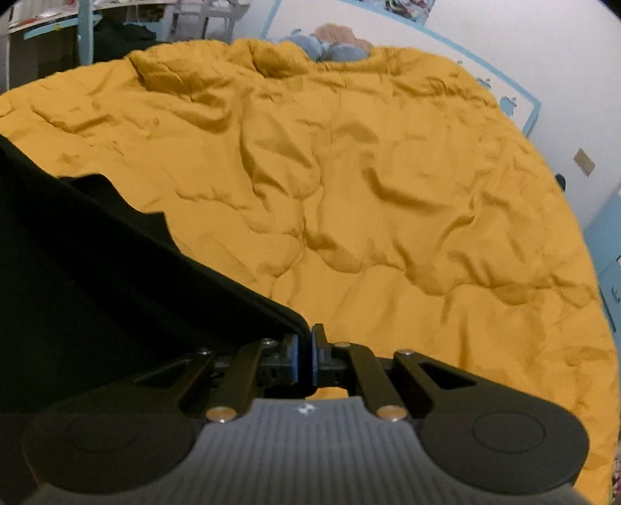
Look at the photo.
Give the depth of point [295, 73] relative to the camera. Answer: about 68.0 cm
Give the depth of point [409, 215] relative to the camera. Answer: about 34.3 cm
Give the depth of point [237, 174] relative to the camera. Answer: about 37.8 cm
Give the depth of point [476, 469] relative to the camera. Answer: about 3.5 cm
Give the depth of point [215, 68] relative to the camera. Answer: about 48.5 cm
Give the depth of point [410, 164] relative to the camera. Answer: about 37.2 cm
